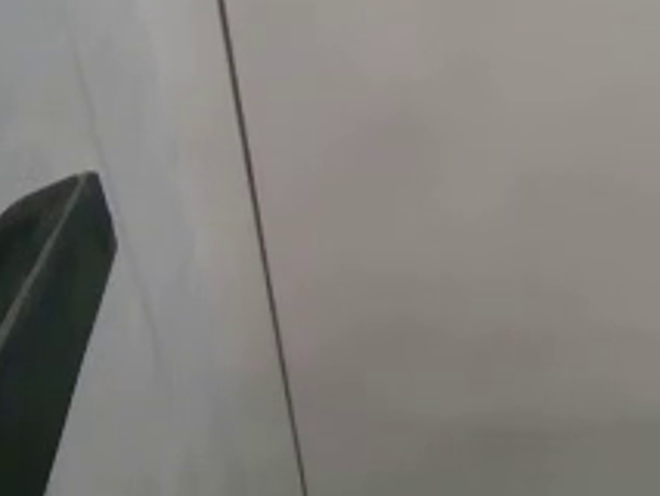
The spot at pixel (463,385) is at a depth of 64.7 centimeters.
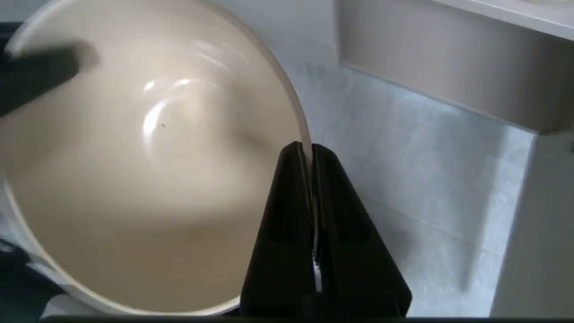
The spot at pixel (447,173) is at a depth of 69.5 centimeters.
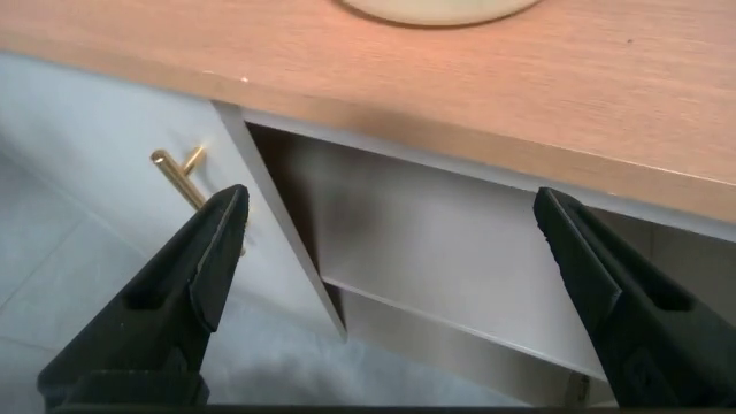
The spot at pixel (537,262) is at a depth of 51.2 centimeters.
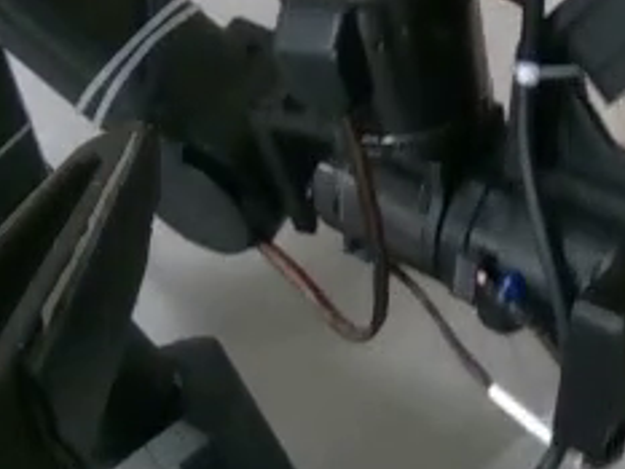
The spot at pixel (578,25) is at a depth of 23.8 centimeters.
